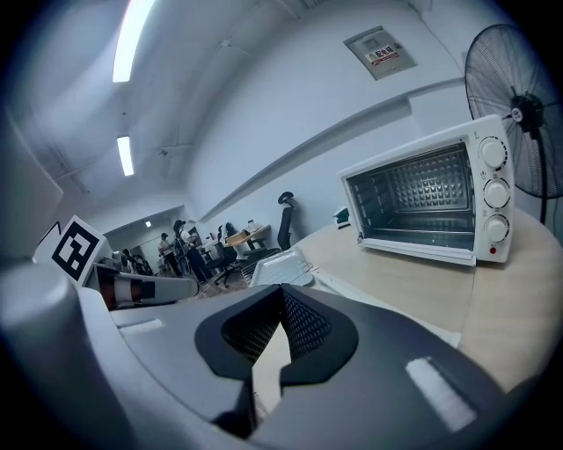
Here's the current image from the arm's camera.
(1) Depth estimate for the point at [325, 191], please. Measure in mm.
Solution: 1392 millimetres
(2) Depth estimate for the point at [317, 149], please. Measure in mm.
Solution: 1286 millimetres
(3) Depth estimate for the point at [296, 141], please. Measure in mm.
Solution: 1247 millimetres
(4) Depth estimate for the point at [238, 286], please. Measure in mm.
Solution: 2014 millimetres
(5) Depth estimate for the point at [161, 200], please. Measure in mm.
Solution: 3254 millimetres
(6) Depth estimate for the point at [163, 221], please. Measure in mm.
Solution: 3748 millimetres
